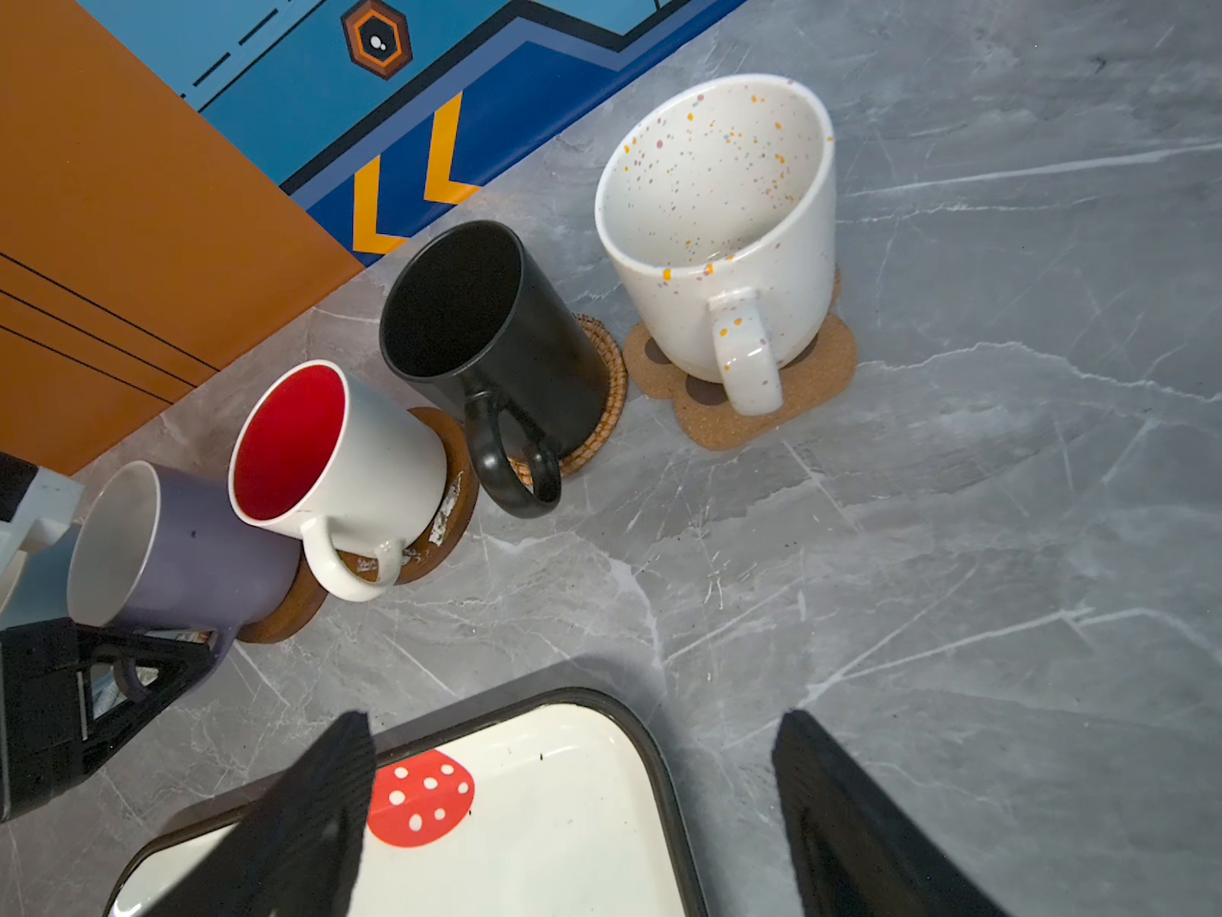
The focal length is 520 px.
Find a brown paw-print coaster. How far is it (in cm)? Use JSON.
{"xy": [438, 539], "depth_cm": 30.2}
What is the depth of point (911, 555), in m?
0.21
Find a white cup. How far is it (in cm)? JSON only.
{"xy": [335, 475], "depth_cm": 24.2}
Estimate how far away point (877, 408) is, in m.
0.23
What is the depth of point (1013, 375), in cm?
21.7
